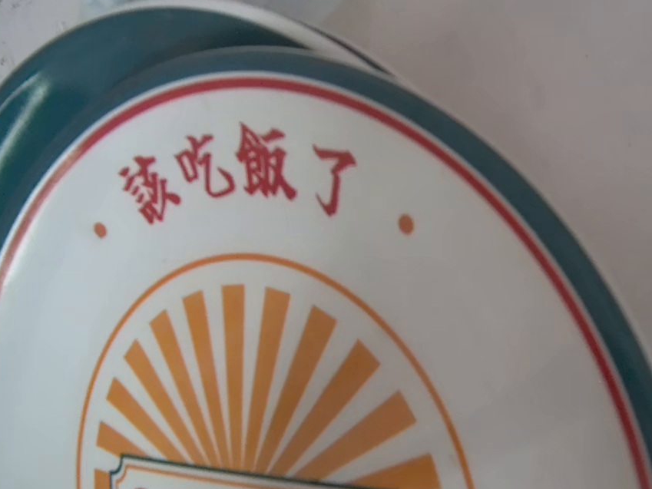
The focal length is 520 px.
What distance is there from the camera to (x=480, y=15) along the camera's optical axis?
0.124 metres

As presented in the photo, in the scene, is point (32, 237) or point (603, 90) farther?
point (32, 237)

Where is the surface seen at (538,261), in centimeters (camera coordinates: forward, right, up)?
(7.6, 3.3, -0.3)

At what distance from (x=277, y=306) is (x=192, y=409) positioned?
1.34 inches

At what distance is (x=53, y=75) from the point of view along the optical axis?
139mm

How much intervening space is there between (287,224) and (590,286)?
5.9cm

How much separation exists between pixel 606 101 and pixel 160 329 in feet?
0.371

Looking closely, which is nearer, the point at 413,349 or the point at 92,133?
the point at 413,349

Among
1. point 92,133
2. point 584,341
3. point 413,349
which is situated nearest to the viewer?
point 584,341

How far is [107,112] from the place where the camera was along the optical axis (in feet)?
0.429

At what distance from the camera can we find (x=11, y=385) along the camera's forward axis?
0.156 m

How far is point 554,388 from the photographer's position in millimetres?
75

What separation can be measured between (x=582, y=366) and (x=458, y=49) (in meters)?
0.082

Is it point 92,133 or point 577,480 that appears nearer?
point 577,480

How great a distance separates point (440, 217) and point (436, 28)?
0.206 ft

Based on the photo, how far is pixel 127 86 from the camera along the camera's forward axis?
0.127 metres

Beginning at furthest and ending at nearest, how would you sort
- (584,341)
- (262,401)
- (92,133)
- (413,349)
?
1. (92,133)
2. (262,401)
3. (413,349)
4. (584,341)

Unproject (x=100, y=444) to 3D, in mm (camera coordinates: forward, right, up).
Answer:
(140, -56, -49)

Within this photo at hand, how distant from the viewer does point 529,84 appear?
0.118 m

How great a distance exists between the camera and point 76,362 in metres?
0.144

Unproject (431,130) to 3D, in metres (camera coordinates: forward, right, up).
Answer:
(0.087, 0.018, 0.018)

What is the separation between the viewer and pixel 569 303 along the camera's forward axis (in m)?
0.073

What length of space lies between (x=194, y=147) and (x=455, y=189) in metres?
0.059
